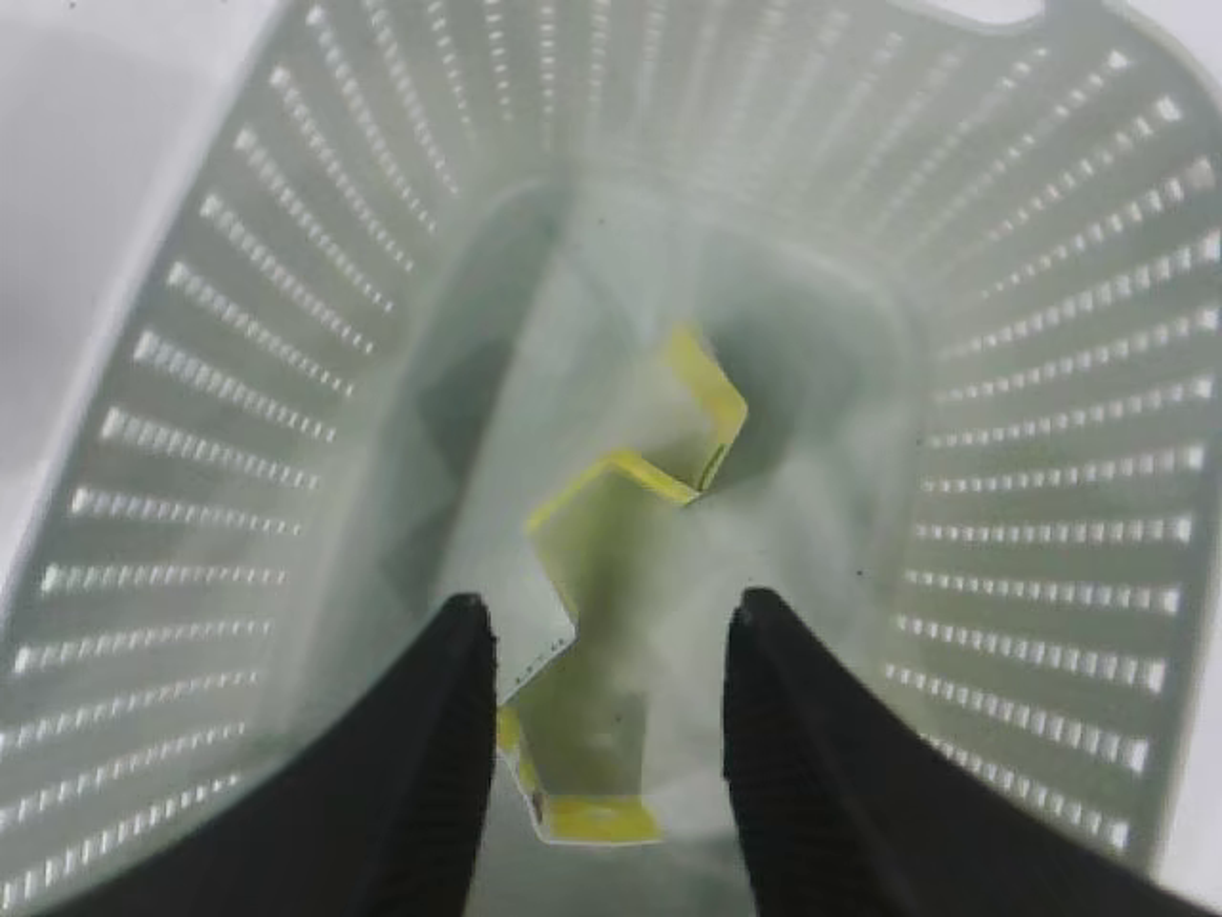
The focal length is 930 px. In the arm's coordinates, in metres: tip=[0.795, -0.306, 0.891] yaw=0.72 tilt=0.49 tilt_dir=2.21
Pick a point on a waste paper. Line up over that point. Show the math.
Waste paper: at (619, 568)
Where the gripper would land: (579, 558)
Gap right in the image ≈ 0.009 m
Gap up in the image ≈ -0.002 m
Image right, in the arm's axes = (cos(yaw), sin(yaw)) = (cos(0.72), sin(0.72)) = (0.752, 0.659)
Image up, in the arm's axes = (-sin(yaw), cos(yaw)) = (-0.659, 0.752)
Move = gap right × image right + gap up × image up = 0.009 × (0.752, 0.659) + (-0.002) × (-0.659, 0.752) = (0.008, 0.004) m
Target = tip + move = (0.795, -0.306) + (0.008, 0.004) = (0.803, -0.302) m
Distance to move = √(0.008² + 0.004²) = 0.009 m
Lined up before the move (within 0.02 m)? 0.009 < 0.02, so yes
